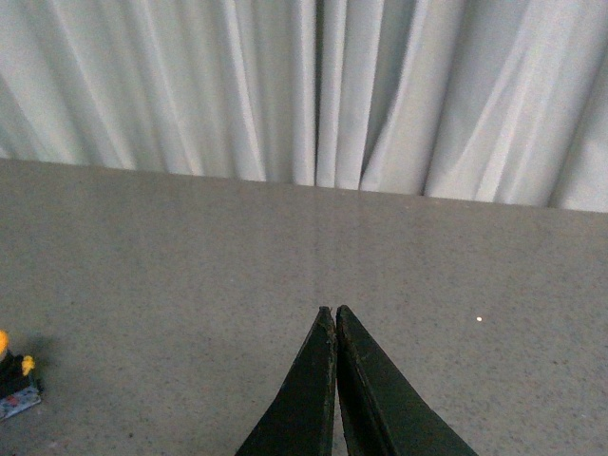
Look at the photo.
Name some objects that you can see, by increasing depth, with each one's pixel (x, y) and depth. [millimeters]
- black and yellow toy: [20, 390], 313 mm
- white curtain: [503, 101], 471 mm

